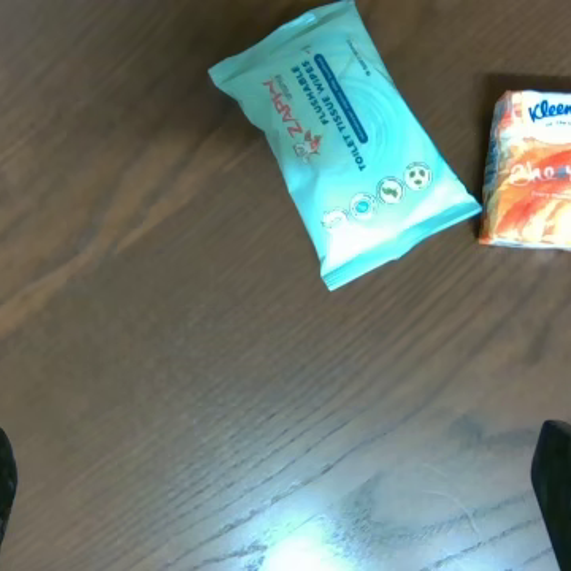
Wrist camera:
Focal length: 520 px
Would lifting the teal wipes pack at (376, 191) straight up in the picture leave it on the left side of the image?
Answer: no
When the packet at (557, 129) and the teal wipes pack at (376, 191) are slid together sideways, which edge of the teal wipes pack at (376, 191) makes contact, right or left?
Answer: right
Sorting the image centre and the packet at (557, 129) by x ascending, which comes first, the object or the centre?
Answer: the centre
